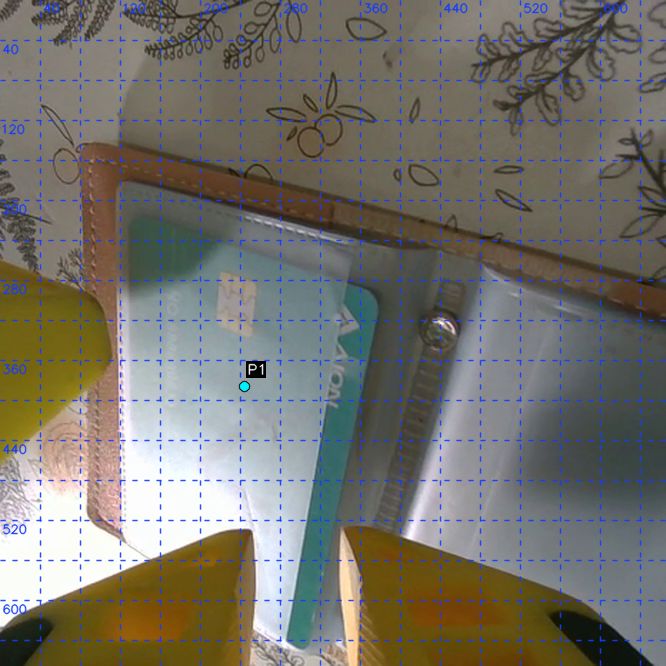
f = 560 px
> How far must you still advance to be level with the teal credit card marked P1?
2 centimetres
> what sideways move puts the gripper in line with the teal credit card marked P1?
1 centimetre left
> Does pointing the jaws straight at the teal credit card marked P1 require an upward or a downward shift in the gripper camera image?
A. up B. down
A.
